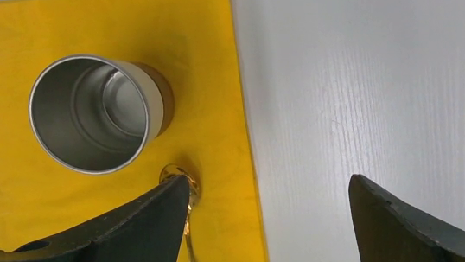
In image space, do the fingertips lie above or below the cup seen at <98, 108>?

Below.

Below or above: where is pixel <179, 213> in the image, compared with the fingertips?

Below.

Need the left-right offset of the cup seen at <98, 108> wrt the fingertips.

Left by 5.7 in.

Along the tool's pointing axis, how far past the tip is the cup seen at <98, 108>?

Around 4.6 in.

